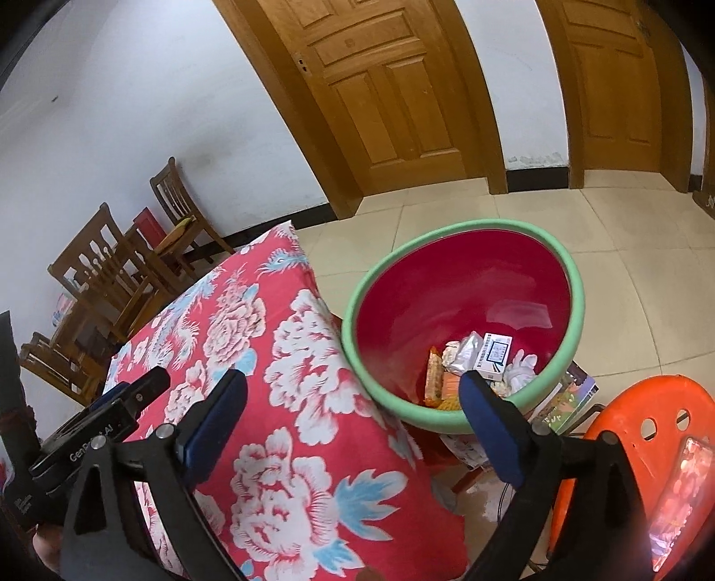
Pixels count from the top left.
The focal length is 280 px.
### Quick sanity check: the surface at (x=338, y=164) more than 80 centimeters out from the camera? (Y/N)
Y

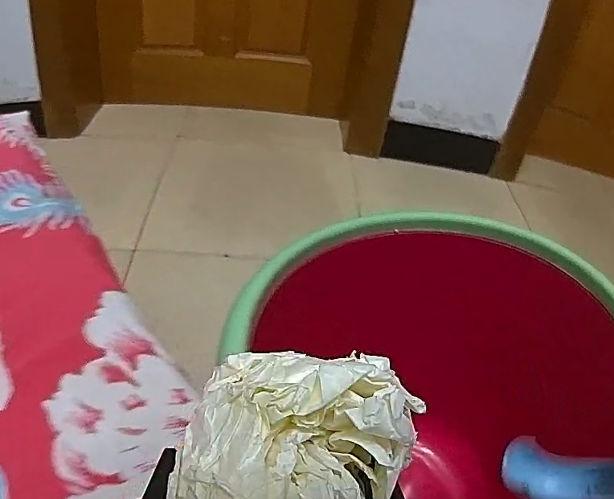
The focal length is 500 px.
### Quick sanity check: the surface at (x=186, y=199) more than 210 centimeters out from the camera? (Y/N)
N

